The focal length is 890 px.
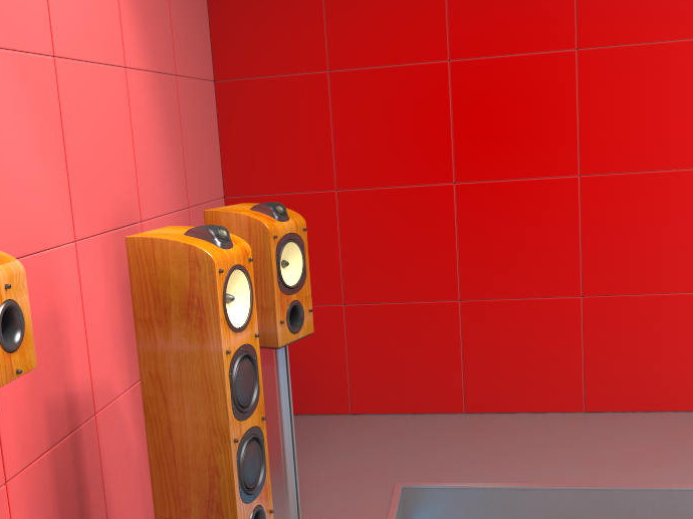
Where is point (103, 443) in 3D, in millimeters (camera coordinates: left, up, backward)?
(706, -535, -2549)

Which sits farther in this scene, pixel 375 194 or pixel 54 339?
pixel 375 194

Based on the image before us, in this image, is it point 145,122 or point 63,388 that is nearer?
point 63,388

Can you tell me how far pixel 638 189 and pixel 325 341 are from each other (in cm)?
144

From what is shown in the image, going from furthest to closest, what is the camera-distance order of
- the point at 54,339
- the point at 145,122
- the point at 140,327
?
the point at 145,122, the point at 54,339, the point at 140,327

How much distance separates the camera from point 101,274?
8.51ft

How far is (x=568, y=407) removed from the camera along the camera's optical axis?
3822mm

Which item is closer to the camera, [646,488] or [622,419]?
[646,488]

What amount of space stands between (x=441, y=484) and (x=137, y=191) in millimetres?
1457

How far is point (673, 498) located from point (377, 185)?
5.47 ft

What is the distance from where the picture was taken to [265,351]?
268cm

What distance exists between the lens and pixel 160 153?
10.3 feet

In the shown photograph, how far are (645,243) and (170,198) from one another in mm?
1913

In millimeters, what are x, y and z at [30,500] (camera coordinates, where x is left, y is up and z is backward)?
(769, -587, -2119)

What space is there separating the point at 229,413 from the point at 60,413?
1.76 ft

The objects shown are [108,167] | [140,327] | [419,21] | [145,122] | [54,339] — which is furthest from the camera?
[419,21]

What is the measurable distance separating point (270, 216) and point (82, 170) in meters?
0.55

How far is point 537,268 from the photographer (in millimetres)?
3755

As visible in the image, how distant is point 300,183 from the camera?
3.84m

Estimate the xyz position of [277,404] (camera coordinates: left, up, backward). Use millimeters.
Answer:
(210, -440, -2690)

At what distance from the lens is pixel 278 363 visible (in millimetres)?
2671

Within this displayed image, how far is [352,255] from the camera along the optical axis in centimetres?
386

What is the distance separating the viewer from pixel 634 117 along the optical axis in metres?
3.61
